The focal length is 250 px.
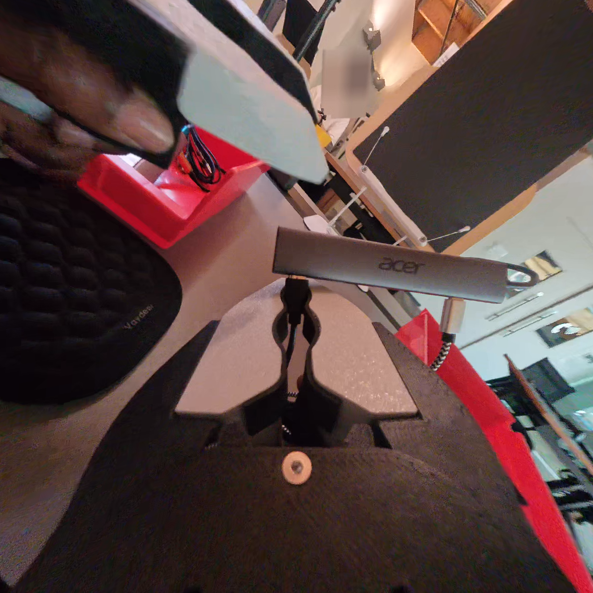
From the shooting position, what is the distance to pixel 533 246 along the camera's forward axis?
3.834 m

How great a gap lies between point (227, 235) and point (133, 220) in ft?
0.402

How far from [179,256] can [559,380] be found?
3.483 m

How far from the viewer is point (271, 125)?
77mm

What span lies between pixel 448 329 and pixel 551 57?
0.669 m

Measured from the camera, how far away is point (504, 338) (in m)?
4.353

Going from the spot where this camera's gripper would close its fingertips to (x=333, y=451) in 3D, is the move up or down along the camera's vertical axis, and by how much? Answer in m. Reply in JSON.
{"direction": "down", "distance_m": 0.041}

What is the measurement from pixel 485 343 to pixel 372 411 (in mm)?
5632

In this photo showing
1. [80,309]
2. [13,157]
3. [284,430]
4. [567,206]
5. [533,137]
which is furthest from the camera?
[567,206]

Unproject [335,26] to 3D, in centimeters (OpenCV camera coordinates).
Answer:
(58.6, -405.5, 373.1)

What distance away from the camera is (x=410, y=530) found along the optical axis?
42 millimetres

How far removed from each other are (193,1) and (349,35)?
17.964ft

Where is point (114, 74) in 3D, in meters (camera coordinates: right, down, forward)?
(-0.046, -0.056, 0.062)

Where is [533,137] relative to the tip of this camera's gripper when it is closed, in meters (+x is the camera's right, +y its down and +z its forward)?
(0.446, -0.290, 0.322)

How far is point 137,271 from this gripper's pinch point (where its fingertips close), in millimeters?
115

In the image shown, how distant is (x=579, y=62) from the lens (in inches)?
17.45

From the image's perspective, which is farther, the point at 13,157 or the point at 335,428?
the point at 13,157

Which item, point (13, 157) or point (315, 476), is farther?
point (13, 157)

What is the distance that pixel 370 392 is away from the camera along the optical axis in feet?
0.228

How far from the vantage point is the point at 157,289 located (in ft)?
0.580

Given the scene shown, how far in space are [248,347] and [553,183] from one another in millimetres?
5252

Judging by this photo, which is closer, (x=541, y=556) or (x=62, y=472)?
(x=541, y=556)

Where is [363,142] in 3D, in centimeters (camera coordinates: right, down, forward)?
(14.0, -32.2, 51.9)

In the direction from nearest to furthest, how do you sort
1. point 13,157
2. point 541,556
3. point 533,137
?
point 541,556, point 13,157, point 533,137

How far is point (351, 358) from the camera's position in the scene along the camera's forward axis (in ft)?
0.262

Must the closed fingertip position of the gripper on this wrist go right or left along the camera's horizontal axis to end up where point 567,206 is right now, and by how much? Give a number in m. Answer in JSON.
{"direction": "right", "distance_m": 3.855}

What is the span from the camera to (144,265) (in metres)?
0.181
